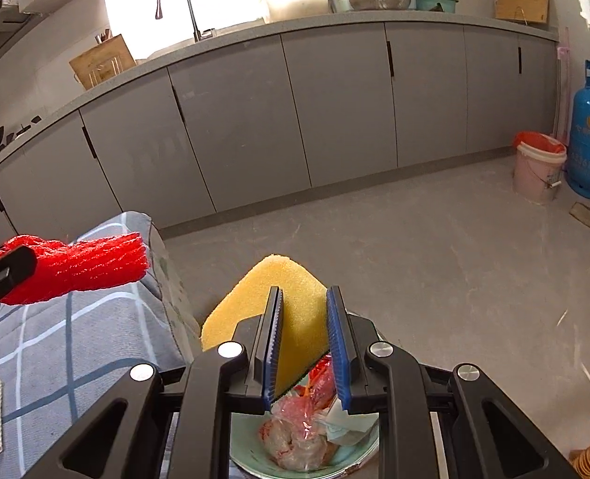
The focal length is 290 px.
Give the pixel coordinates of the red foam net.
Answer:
[81, 263]

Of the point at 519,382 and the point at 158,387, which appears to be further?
the point at 519,382

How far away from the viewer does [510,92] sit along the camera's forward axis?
103.4 centimetres

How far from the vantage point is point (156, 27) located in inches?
43.76

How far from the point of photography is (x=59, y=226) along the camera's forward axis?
111.6 cm

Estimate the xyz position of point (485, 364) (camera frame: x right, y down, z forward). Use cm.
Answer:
(47.4, 32.0, 56.1)

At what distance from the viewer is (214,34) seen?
1.151 metres

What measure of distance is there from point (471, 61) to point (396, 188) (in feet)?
2.381

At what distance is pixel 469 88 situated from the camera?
1.016 meters

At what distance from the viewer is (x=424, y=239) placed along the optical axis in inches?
37.97

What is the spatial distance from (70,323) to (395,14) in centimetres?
127.5

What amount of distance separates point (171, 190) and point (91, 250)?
3.576 feet

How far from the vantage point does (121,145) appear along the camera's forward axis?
38.26 inches

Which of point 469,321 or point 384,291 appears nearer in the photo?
point 469,321

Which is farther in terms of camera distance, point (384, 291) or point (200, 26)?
point (200, 26)

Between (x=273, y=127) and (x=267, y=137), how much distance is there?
1.86 inches

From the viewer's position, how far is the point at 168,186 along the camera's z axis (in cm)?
111.6

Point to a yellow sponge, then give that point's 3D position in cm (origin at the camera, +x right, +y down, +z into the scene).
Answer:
(296, 329), at (0.1, 3.8, 11.9)

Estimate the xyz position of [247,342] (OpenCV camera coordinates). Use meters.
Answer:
(-0.015, 0.032, 0.086)

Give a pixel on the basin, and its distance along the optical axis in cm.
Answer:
[249, 455], 26.9 cm
